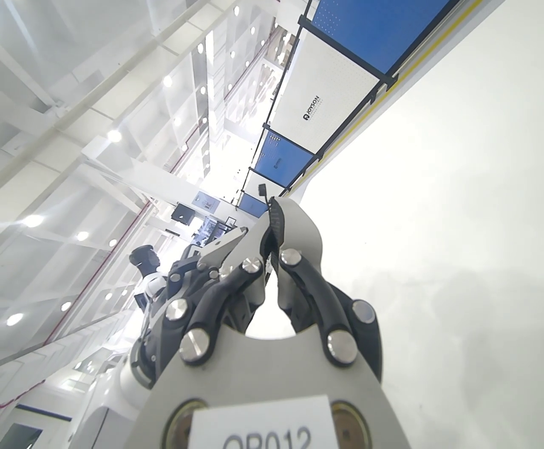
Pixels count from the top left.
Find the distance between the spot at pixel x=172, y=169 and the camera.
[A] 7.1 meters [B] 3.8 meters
[A] 7.1 meters
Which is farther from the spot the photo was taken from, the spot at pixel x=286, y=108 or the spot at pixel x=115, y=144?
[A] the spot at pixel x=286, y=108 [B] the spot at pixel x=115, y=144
[B] the spot at pixel x=115, y=144
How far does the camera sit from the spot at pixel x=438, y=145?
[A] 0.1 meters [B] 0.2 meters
[B] 0.2 meters
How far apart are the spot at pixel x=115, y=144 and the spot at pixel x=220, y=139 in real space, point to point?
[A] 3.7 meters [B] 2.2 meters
[A] 3.7 meters
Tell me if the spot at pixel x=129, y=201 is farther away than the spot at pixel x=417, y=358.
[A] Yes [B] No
[A] Yes
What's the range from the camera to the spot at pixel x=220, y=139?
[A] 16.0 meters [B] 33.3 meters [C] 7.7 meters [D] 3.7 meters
[C] 7.7 meters
